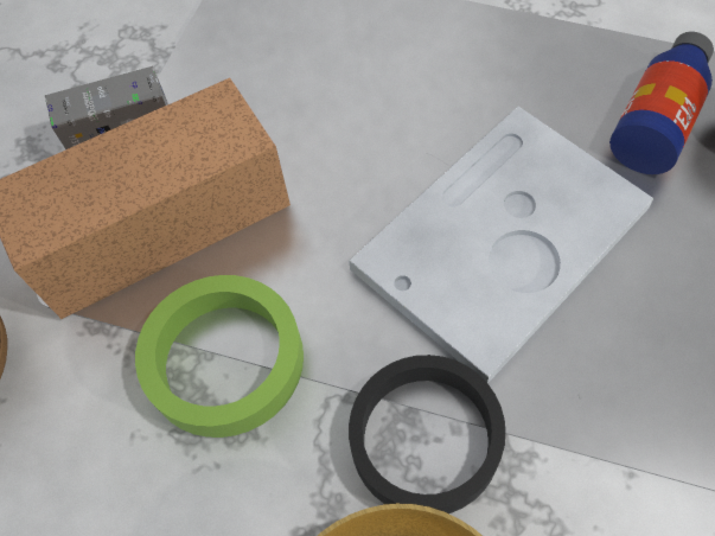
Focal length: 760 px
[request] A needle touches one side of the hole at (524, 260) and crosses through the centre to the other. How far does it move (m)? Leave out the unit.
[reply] 0.048
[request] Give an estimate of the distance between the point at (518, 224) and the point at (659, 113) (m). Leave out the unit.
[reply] 0.124
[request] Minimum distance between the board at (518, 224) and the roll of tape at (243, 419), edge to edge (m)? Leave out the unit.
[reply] 0.052
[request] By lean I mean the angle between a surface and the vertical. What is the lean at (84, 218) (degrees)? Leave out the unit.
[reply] 90
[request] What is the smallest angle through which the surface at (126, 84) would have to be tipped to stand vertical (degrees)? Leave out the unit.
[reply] 90
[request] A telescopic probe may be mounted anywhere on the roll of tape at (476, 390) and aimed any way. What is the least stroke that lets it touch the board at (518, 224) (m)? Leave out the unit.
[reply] 0.006
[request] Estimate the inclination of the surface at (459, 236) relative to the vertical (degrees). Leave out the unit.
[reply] 90
